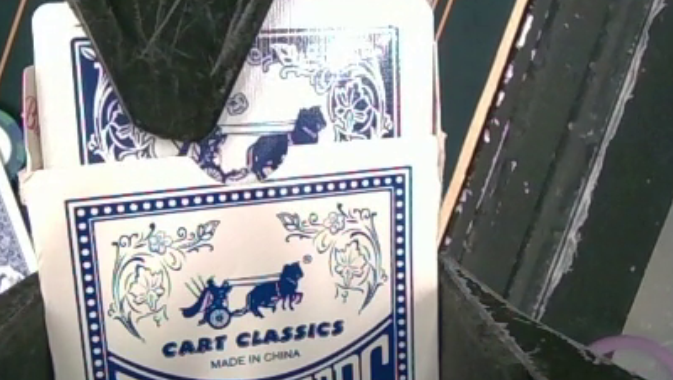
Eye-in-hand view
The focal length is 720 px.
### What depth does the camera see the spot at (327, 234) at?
11.7 cm

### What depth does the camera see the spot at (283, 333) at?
11.8 cm

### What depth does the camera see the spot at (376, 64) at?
11.7 cm

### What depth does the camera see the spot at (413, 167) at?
11.9 cm

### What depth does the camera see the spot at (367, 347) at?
12.2 cm

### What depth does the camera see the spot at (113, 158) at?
10.8 cm

